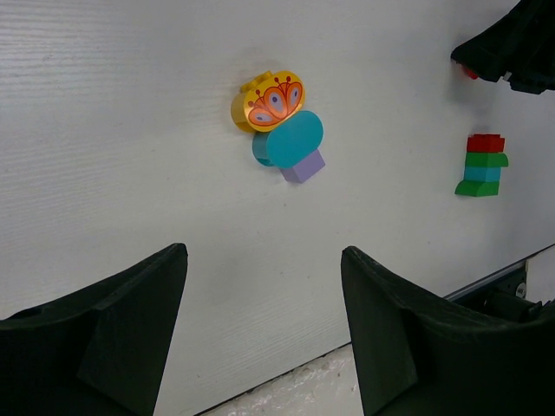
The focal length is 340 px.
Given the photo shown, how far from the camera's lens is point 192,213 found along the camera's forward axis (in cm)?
30.5

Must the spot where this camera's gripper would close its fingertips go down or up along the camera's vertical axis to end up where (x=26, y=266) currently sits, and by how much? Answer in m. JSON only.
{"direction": "down", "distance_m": 0.023}

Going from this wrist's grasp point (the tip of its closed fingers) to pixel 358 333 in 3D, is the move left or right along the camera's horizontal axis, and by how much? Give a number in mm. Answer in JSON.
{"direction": "right", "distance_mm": 35}

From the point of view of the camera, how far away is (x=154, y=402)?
114 millimetres

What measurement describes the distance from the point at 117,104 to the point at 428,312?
0.875 feet

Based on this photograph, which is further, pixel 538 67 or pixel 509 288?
pixel 509 288

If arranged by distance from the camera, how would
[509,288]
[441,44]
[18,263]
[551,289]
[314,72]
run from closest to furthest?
[18,263] → [314,72] → [441,44] → [509,288] → [551,289]

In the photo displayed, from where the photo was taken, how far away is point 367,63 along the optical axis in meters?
0.361

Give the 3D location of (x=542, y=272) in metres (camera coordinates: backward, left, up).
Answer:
(-0.609, -0.489, -0.108)

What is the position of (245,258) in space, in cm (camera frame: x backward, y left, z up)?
(-33.7, 2.8, -4.5)

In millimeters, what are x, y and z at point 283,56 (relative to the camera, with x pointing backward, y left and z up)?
(-318, -9, 148)

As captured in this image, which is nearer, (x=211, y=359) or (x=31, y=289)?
(x=31, y=289)

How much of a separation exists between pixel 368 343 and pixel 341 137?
28.9 centimetres

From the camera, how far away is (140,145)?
0.904ft

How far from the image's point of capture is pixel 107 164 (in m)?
0.267

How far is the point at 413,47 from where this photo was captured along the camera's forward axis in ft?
1.265

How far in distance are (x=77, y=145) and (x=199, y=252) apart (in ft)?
0.437

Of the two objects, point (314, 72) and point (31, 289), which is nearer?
point (31, 289)

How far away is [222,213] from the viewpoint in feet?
1.042

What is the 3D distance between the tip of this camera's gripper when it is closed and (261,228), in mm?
189

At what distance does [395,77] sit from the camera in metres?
0.382

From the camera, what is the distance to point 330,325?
0.403m

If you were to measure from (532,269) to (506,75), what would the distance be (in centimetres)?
40.4

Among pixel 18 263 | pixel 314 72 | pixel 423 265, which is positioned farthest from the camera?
pixel 423 265

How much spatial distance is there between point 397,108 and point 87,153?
0.325 m

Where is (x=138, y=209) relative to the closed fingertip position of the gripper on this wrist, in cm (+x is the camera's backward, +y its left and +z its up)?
(-13.4, 10.8, 2.0)

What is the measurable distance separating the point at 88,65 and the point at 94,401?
25.1 cm
